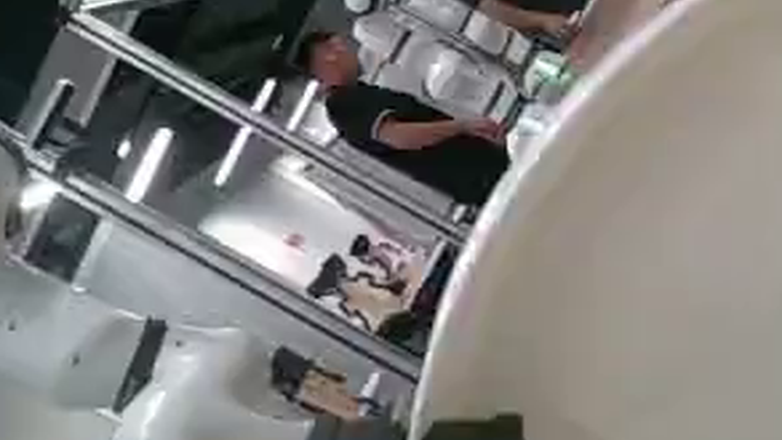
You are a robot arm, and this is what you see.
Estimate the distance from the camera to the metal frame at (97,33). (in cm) The range from the camera to the metal frame at (97,33) is 231.6 cm.
